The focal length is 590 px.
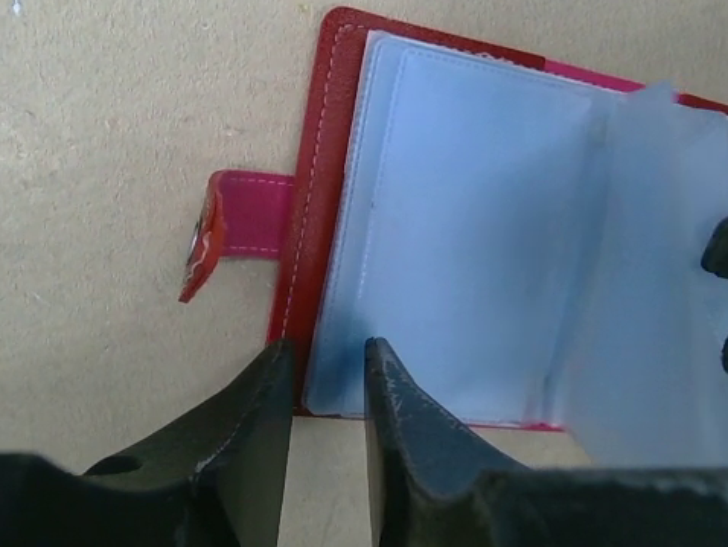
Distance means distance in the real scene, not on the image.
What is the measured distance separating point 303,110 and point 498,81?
5.0 centimetres

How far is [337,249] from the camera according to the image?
0.149 metres

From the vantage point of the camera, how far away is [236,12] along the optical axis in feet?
0.441

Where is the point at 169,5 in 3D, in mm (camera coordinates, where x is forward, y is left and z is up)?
(131, 44, 61)

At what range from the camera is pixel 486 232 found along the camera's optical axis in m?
0.156

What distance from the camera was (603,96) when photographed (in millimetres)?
156

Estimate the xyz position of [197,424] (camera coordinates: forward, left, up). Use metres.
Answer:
(0.090, 0.025, -0.023)

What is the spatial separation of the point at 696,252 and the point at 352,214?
0.279ft

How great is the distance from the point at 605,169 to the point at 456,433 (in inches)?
3.99

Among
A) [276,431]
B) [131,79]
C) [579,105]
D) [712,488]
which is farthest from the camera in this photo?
[579,105]

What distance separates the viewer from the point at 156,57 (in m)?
0.133

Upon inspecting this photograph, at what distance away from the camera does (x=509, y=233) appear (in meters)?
0.157

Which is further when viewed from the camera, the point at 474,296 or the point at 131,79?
the point at 474,296

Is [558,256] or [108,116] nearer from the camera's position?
[108,116]

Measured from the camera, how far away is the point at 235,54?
0.448 feet

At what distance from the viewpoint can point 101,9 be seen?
0.128 meters

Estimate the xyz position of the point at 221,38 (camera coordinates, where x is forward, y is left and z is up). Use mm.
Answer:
(135, 33, 54)

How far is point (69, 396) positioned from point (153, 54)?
8.6 centimetres

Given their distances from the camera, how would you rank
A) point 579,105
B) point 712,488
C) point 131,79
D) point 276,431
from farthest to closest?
point 579,105, point 131,79, point 276,431, point 712,488

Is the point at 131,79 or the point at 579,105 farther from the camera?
the point at 579,105

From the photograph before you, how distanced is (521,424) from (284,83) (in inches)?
4.60

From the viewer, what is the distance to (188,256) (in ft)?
0.477

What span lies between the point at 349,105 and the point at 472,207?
0.041m
